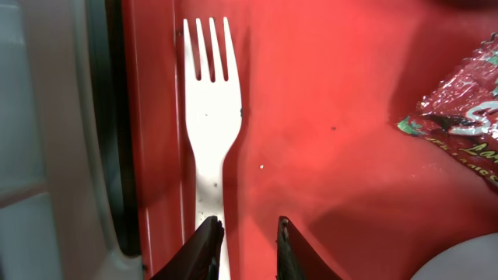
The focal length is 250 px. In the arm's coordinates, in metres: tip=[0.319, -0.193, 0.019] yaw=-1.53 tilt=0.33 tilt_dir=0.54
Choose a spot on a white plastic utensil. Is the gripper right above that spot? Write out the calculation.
White plastic utensil: at (213, 103)
Spot straight below the gripper: (255, 205)
Gap right in the image ≈ -0.017 m
Gap up in the image ≈ 0.047 m
Image right, in the arm's axes = (cos(yaw), sin(yaw)) = (cos(-1.53), sin(-1.53)) = (0.041, -0.999)
Image up, in the arm's axes = (-sin(yaw), cos(yaw)) = (0.999, 0.041)
Move = gap right × image right + gap up × image up = -0.017 × (0.041, -0.999) + 0.047 × (0.999, 0.041) = (0.046, 0.019) m
Target = tip + move = (0.319, -0.193) + (0.046, 0.019) = (0.365, -0.174) m
Length of the move = √(0.046² + 0.019²) = 0.050 m
Lined up (within 0.02 m)? 0.050 ≥ 0.02, so no
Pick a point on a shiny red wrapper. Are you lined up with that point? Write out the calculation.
Shiny red wrapper: at (454, 120)
Spot straight below the gripper: (255, 205)
Gap right in the image ≈ 0.073 m
Gap up in the image ≈ 0.042 m
Image right, in the arm's axes = (cos(yaw), sin(yaw)) = (cos(-1.53), sin(-1.53)) = (0.041, -0.999)
Image up, in the arm's axes = (-sin(yaw), cos(yaw)) = (0.999, 0.041)
Move = gap right × image right + gap up × image up = 0.073 × (0.041, -0.999) + 0.042 × (0.999, 0.041) = (0.045, -0.071) m
Target = tip + move = (0.319, -0.193) + (0.045, -0.071) = (0.364, -0.264) m
Length of the move = √(0.045² + (-0.071)²) = 0.084 m
Lined up (within 0.02 m)? 0.084 ≥ 0.02, so no
